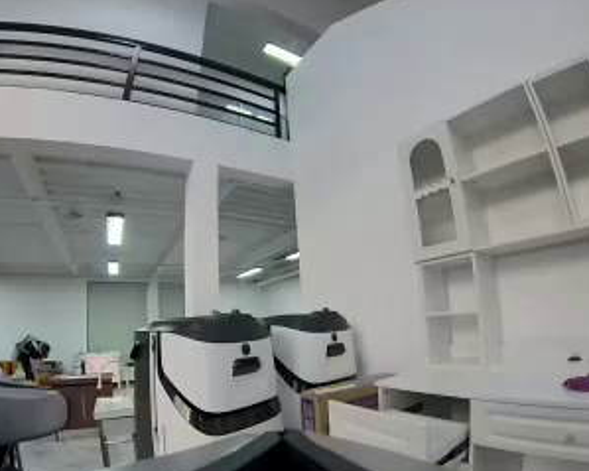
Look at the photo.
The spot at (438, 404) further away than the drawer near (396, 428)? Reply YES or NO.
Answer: YES
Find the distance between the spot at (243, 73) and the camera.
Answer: 3.10 metres
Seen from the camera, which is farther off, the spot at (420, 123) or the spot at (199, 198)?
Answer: the spot at (199, 198)
